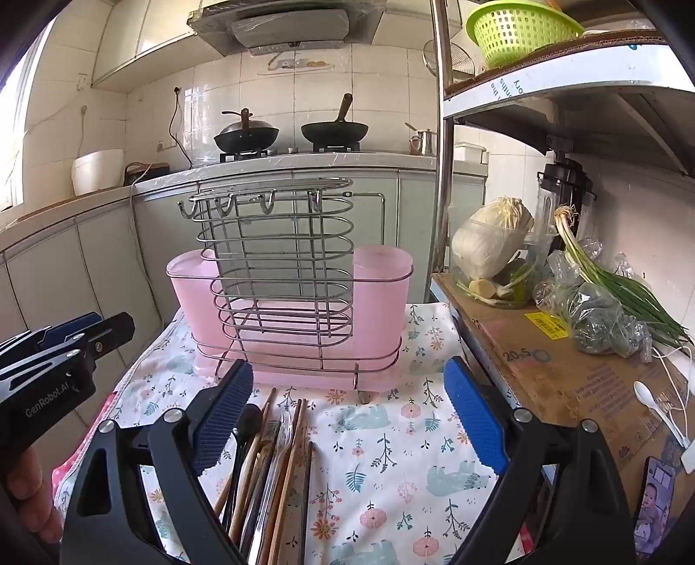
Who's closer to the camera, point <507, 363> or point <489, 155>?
Point <507, 363>
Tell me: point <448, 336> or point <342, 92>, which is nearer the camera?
Point <448, 336>
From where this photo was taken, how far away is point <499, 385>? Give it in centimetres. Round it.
31 cm
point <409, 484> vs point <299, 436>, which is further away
Point <299, 436>
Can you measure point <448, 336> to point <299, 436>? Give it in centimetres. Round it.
26 cm
